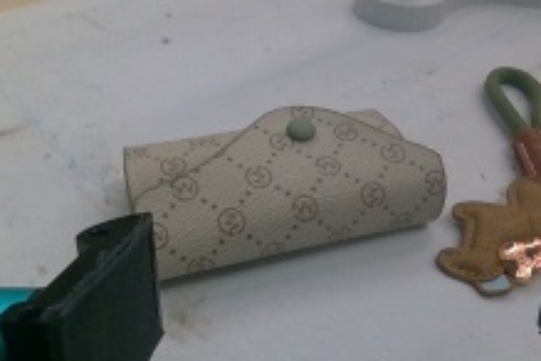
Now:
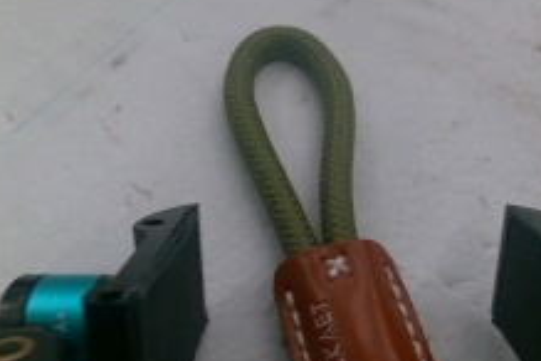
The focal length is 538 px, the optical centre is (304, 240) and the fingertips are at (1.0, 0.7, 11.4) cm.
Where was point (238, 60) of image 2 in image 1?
[491, 77]
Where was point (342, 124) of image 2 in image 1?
[540, 113]
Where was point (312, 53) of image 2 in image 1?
[528, 81]
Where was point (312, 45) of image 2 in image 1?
[528, 78]
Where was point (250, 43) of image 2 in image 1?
[496, 72]
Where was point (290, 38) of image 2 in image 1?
[516, 73]
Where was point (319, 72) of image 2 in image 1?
[532, 90]
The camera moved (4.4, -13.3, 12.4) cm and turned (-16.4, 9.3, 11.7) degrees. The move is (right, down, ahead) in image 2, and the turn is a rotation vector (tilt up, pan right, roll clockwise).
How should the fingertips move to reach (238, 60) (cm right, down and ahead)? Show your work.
Same point in image 1: (491, 77)
Lens distortion: small
With the camera's turn undone = (491, 77) rotated by (16.4, -9.3, -11.7) degrees = (361, -132)
Disparity in y = -132 − 60 = -192 px
Pixels from centre = -132 − 240 = -372 px
Depth = (focal length × move down − pixels from centre × move ahead) ÷ disparity = (538 × (-13.3) − (-372) × 12.4) ÷ (-192) = (-7155.4 − (-4612.8)) ÷ (-192) = -2542.6 ÷ (-192) = 13.2 cm
Right of the camera = (x − centre x) × depth ÷ focal length = (238 − 304) × 13.2 ÷ 538 = -1.6 cm
Down from the camera = (y − centre y) × depth ÷ focal length = (60 − 240) × 13.2 ÷ 538 = -4.4 cm
Offset = (right, down, depth) − fingertips = (-1.6, -4.4, 13.2) − (1.0, 0.7, 11.4) = (-2.6, -5.1, 1.8) cm
Between the fingers? no
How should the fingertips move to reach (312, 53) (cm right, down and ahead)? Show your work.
Same point in image 1: (528, 81)
Lens distortion: small
With the camera's turn undone = (528, 81) rotated by (16.4, -9.3, -11.7) degrees = (400, -133)
Disparity in y = -133 − 53 = -186 px
Pixels from centre = -133 − 240 = -373 px
Depth = (focal length × move down − pixels from centre × move ahead) ÷ disparity = (538 × (-13.3) − (-373) × 12.4) ÷ (-186) = (-7155.4 − (-4625.2)) ÷ (-186) = -2530.2 ÷ (-186) = 13.6 cm
Right of the camera = (x − centre x) × depth ÷ focal length = (312 − 304) × 13.6 ÷ 538 = 0.2 cm
Down from the camera = (y − centre y) × depth ÷ focal length = (53 − 240) × 13.6 ÷ 538 = -4.7 cm
Offset = (right, down, depth) − fingertips = (0.2, -4.7, 13.6) − (1.0, 0.7, 11.4) = (-0.8, -5.4, 2.2) cm
Between the fingers? no
